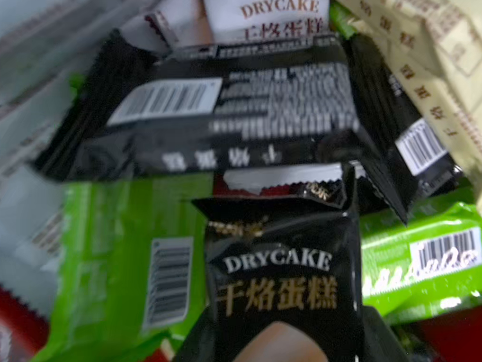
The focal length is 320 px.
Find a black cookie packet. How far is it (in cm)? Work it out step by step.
Pixel: (284, 245)
Edge pixels: (210, 304), (361, 293)
Size in pixels = sqrt((361 - 210)^2 + (304 - 293)^2) = 151 px
Real size ≈ 4.0 cm
Depth = focal length * real size / size in pixels = 320 * 4.0 / 151 = 8.5 cm
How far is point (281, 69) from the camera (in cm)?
9.0
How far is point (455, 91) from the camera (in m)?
0.078
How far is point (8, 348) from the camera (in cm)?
15.2
